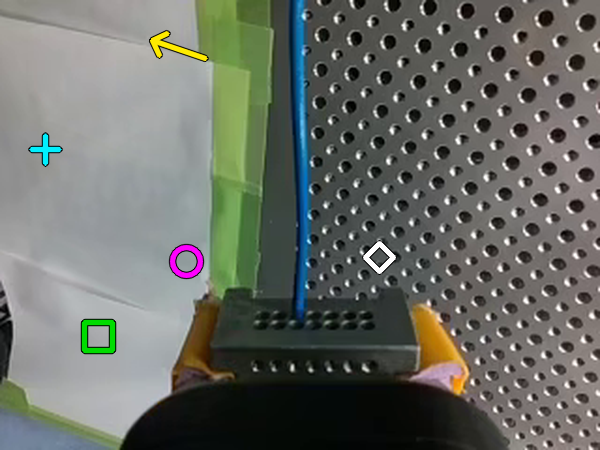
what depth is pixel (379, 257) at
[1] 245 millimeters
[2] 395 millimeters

2

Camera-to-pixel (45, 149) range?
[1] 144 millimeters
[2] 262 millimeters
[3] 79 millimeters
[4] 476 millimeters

4

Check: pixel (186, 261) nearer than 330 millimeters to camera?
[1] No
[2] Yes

1

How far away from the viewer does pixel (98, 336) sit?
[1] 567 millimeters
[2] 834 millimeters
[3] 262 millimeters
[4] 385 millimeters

1

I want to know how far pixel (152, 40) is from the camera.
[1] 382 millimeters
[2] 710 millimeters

1

